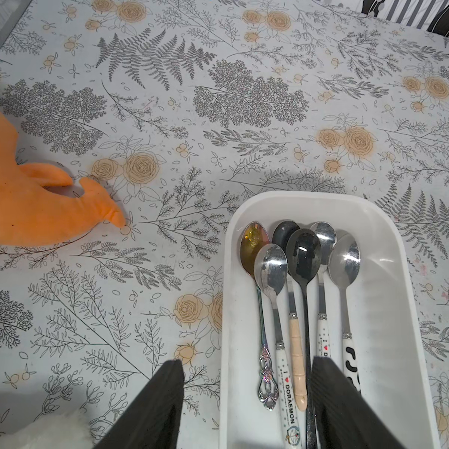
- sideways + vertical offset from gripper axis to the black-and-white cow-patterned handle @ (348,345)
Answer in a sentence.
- To line the gripper up with the black-and-white cow-patterned handle @ (348,345) in its own frame, it should move 4.2 inches to the right and 5.1 inches down.
